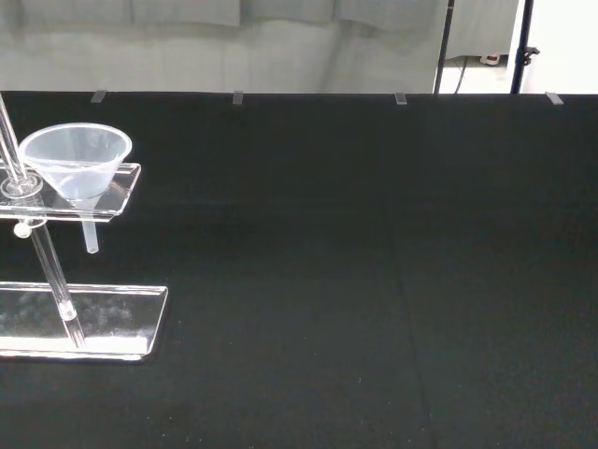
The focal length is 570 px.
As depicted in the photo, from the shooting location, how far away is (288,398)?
22.32 inches

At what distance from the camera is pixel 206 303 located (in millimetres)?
660

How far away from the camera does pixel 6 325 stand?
62.9 cm

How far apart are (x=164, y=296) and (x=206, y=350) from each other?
0.10m

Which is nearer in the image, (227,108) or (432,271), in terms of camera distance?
(432,271)

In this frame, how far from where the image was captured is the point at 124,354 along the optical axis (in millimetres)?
602

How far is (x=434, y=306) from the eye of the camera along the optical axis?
0.66m

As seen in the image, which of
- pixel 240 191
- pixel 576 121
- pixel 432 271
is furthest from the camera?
pixel 576 121

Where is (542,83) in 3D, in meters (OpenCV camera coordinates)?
(0.586, -0.345, 1.402)

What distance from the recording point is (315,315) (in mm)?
648

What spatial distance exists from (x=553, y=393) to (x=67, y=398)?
482mm

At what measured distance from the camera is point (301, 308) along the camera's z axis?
2.154 feet

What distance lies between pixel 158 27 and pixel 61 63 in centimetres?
26.7

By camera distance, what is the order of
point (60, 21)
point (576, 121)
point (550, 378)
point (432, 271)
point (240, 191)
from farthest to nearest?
point (60, 21)
point (576, 121)
point (240, 191)
point (432, 271)
point (550, 378)

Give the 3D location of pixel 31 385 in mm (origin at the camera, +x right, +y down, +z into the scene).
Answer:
(-269, 160, 573)

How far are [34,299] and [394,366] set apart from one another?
411 mm

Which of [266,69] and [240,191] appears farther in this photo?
[266,69]

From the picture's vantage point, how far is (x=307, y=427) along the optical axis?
544 mm

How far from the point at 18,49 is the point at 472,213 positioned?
3.804ft

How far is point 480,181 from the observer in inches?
33.55

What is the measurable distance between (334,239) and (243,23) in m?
0.79

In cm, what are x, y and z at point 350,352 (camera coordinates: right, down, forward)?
(5.3, 13.6, 61.1)

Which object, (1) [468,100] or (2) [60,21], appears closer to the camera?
(1) [468,100]
